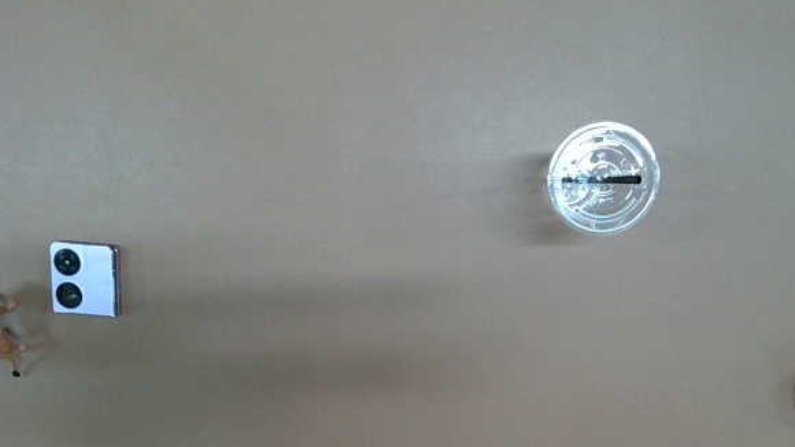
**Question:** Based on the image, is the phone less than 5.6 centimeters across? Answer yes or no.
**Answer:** No

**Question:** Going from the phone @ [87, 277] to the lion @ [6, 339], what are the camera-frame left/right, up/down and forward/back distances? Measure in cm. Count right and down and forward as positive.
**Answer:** (-10.6, 7.3, 1.4)

